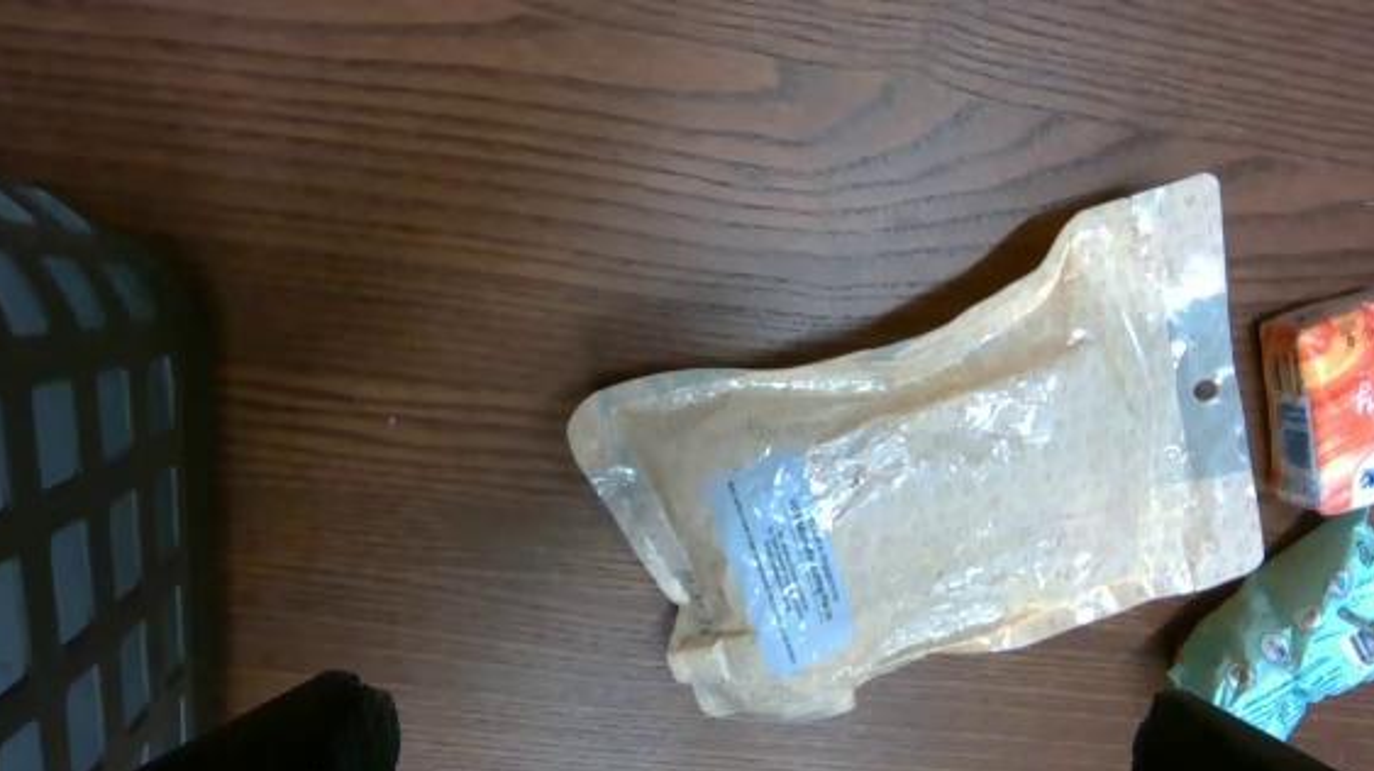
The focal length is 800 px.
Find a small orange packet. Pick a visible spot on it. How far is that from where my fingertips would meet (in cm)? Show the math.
Where the fingertips would meet: at (748, 721), depth ≈ 9.5 cm
Small orange packet: at (1353, 355), depth ≈ 28.0 cm
Ahead = object depth - fingertip depth = 28.0 - 9.5 = 18.5 cm
Right of the fingertips ≈ 21.4 cm
Down from the fingertips ≈ -6.4 cm
Straight-line distance = √(ahead² + right² + down²) = √(18.5² + 21.4² + (-6.4)²) = 29.0 cm
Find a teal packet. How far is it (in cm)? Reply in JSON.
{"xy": [1316, 633], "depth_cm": 29.8}
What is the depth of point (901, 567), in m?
0.270
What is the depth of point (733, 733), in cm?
31.7
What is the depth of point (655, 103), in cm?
25.9
